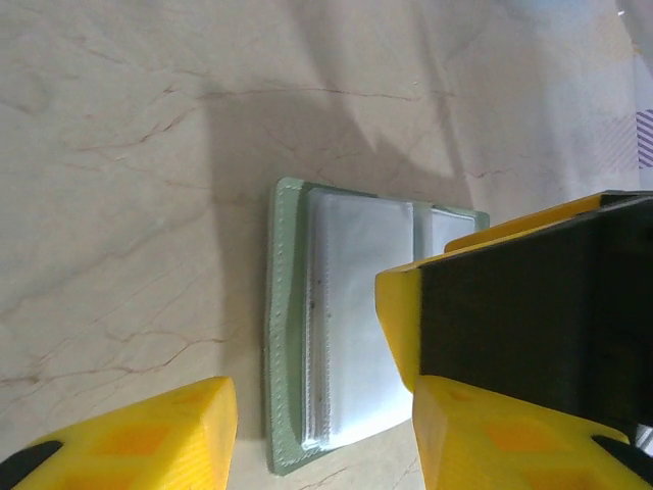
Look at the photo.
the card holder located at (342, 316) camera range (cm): 15.4
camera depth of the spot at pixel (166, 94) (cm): 12.5
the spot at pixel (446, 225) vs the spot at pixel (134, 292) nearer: spot at pixel (134, 292)
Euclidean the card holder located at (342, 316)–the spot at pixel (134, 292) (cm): 7.4
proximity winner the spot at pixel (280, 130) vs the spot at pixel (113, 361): spot at pixel (113, 361)
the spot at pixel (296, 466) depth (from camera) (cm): 14.4
